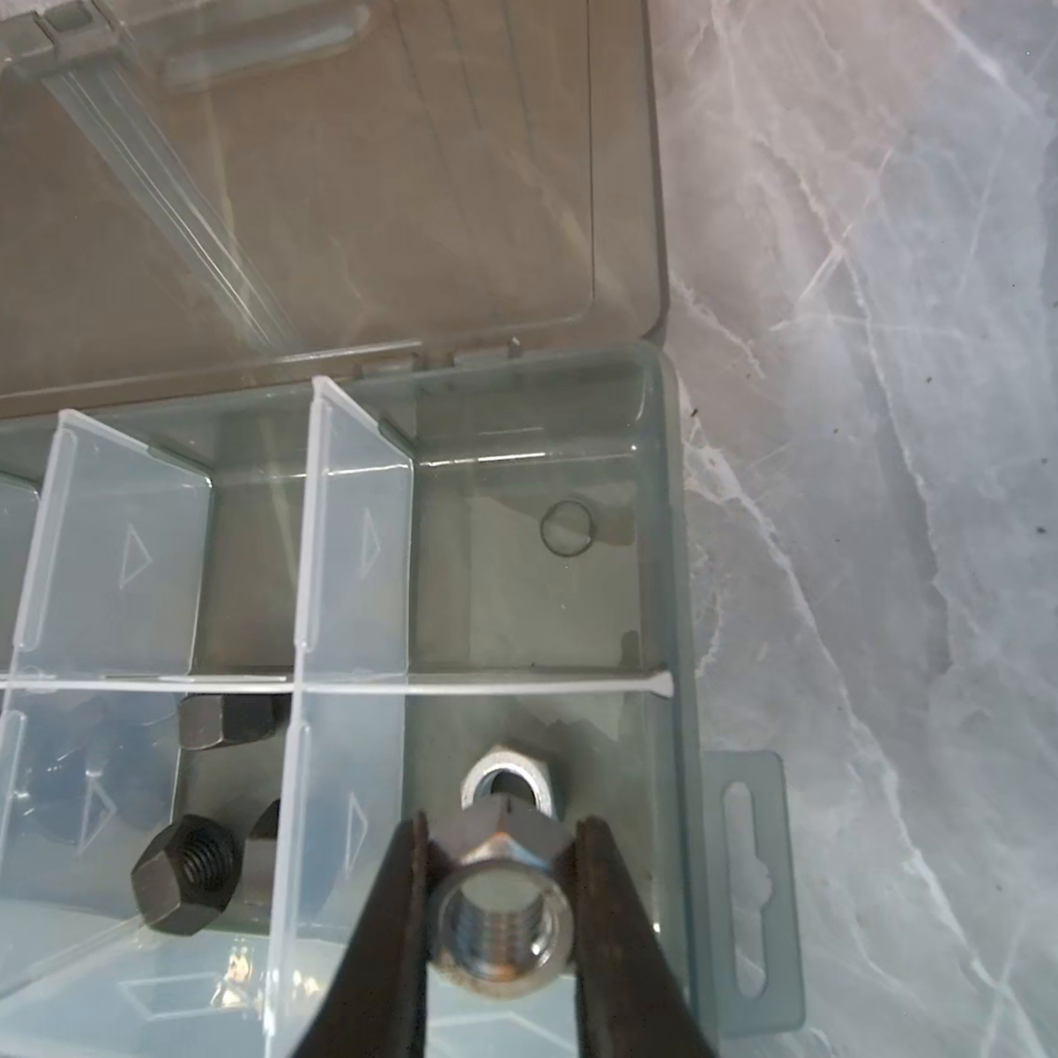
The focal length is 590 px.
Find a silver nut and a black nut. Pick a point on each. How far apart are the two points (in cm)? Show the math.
Silver nut: pixel (502, 769), depth: about 14.8 cm
Black nut: pixel (184, 875), depth: about 15.0 cm
Gap in the image plane: about 8.4 cm
Depth gap = 15.0 - 14.8 = 0.2 cm
Straight-line distance = sqrt(gap in the image plane^2 + depth gap^2) = sqrt(8.4^2 + 0.2^2) = 8.4 cm
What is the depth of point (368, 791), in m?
0.141
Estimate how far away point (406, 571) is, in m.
0.171
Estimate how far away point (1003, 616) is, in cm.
14.1
